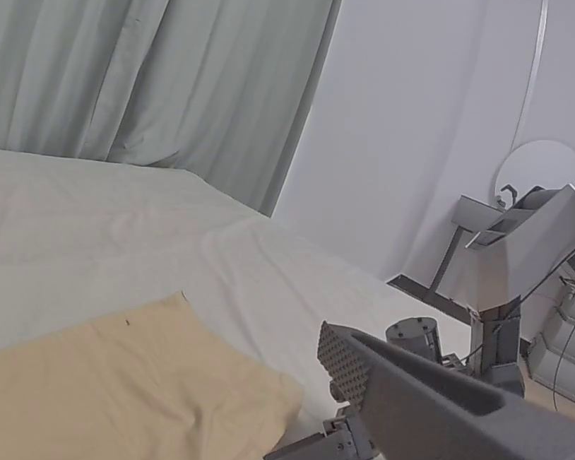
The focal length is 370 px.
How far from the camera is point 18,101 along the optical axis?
34.68 inches

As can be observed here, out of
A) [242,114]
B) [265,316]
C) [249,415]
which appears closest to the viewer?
[249,415]

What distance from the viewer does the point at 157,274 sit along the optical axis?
68.6 centimetres

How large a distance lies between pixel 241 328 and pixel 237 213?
30.38 inches

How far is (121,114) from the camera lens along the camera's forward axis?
1.223 metres

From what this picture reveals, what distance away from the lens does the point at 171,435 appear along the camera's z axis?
346mm

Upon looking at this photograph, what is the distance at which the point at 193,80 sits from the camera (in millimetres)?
1444

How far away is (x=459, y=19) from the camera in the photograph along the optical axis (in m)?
1.943

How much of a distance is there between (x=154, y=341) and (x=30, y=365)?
0.579ft

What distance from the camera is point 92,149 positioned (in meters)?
1.216

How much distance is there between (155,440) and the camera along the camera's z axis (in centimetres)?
33.1

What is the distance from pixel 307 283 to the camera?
979 mm

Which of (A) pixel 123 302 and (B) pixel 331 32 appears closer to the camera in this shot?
(A) pixel 123 302

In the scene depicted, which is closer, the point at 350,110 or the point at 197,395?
the point at 197,395

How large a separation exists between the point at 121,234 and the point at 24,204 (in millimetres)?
234

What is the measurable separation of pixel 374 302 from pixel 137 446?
82.4cm

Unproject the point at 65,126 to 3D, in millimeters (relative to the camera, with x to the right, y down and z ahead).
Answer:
(-780, -358, 1108)

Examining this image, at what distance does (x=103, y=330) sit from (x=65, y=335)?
0.185 ft

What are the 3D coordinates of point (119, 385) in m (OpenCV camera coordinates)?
(-0.161, 0.171, 0.352)

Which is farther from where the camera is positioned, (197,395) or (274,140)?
(274,140)

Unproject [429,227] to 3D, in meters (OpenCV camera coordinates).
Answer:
(0.959, 0.007, 2.581)

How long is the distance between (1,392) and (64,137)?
1.154 m

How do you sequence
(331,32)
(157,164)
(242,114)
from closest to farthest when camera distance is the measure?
1. (157,164)
2. (242,114)
3. (331,32)
